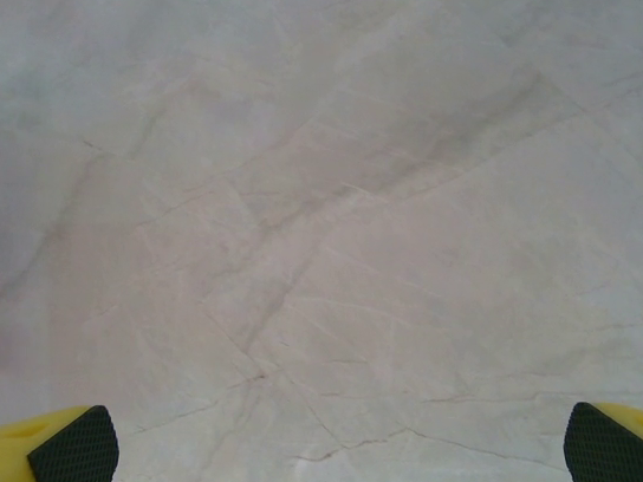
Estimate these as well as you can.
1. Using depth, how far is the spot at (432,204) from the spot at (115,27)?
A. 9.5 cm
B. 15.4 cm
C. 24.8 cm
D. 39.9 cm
C.
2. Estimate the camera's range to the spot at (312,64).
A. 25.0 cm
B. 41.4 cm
A.
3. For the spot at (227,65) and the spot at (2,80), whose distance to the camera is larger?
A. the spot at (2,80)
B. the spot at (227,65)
A.
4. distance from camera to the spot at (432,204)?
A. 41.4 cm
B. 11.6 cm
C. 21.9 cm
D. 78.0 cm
C.
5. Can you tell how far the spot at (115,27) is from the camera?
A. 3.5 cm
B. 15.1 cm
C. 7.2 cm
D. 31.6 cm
D.
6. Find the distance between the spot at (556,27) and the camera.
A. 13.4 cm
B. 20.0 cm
B.
